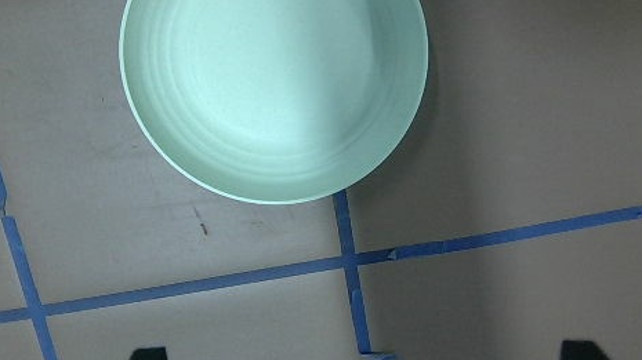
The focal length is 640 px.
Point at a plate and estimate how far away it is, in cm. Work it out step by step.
Pixel: (274, 51)
Edges: (119, 51), (427, 51)
Span in the image = 427 − 119 = 308 px
Actual span ≈ 19.9 cm
Depth = focal length × actual span ÷ span in the image = 640 × 19.9 ÷ 308 = 41.4 cm
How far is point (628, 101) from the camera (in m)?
0.457
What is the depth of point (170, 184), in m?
0.463
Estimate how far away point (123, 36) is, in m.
0.405
